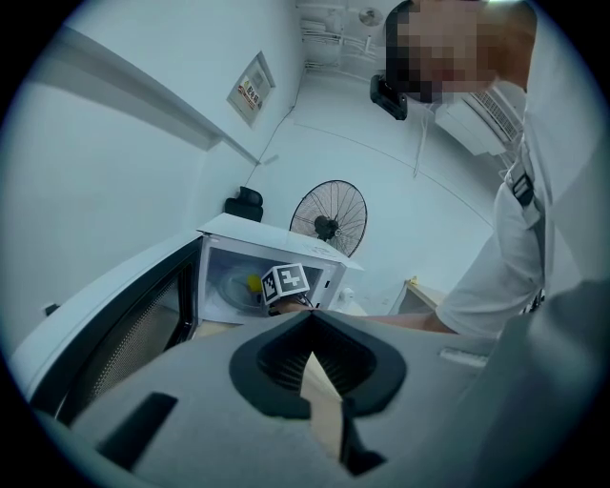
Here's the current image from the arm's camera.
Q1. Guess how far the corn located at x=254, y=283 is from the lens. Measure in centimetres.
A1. Roughly 45.6 cm

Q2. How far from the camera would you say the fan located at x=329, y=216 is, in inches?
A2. Roughly 45.8 in

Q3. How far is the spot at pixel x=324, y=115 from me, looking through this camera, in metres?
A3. Roughly 1.417 m

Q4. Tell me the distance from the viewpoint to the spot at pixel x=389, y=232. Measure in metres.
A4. Roughly 1.590 m

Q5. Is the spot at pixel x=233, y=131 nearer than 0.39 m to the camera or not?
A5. No

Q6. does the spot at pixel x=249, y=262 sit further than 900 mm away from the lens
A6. No

